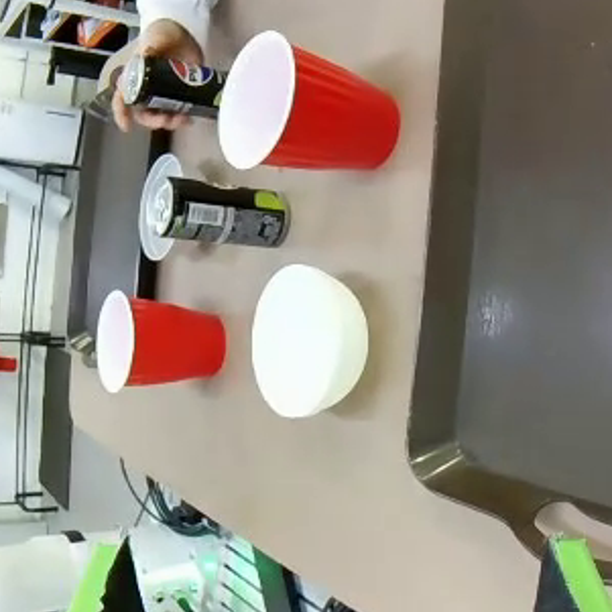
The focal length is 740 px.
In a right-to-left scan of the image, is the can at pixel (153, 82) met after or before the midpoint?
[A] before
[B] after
B
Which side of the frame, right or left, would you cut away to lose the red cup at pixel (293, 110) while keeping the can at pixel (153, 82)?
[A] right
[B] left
A
